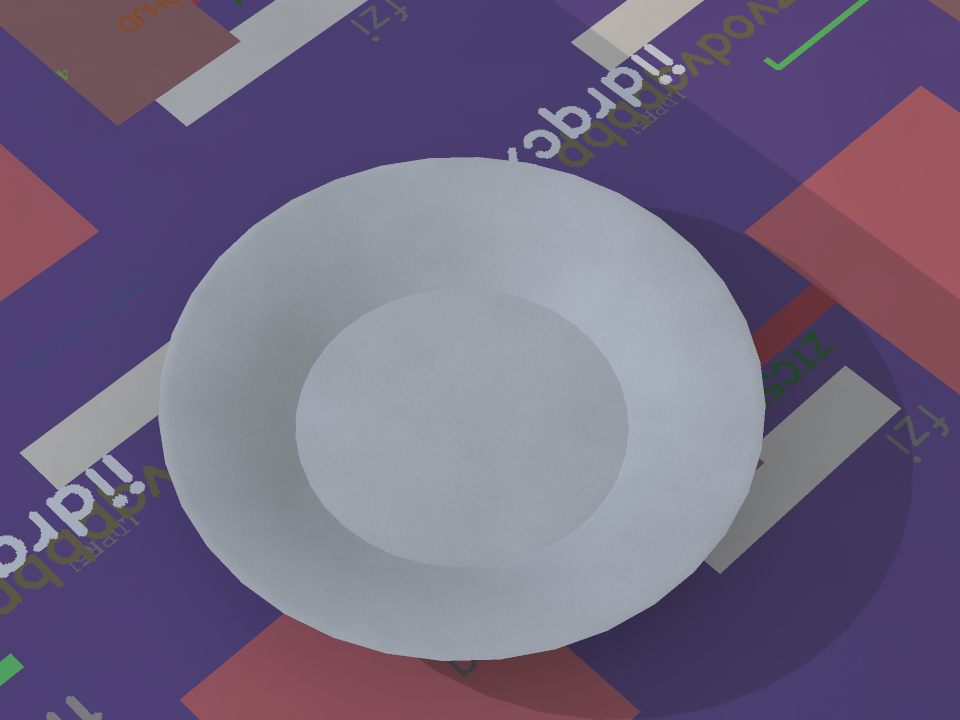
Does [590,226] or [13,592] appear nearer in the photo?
[13,592]

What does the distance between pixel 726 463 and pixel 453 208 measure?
0.110 meters

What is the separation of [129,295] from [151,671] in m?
0.116

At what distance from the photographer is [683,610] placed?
1.910ft

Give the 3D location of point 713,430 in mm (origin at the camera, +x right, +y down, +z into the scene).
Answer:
(60, 18, 596)

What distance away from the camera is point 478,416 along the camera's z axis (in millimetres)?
610

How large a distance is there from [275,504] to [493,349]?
3.02 inches

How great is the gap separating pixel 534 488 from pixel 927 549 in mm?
102

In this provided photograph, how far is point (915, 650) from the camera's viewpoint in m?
0.576

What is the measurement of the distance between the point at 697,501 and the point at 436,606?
71mm

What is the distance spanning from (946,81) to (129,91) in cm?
24.1

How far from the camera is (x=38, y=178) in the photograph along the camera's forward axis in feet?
2.167

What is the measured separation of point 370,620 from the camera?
22.10 inches

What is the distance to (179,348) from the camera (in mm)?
604

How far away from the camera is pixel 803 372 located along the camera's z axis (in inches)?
24.57

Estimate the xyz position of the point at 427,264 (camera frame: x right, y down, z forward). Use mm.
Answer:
(-14, -26, 635)

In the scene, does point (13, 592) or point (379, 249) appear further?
point (379, 249)

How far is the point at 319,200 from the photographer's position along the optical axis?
2.077ft

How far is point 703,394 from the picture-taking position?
604 millimetres

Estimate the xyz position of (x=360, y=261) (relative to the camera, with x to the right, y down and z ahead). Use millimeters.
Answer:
(-33, -27, 632)
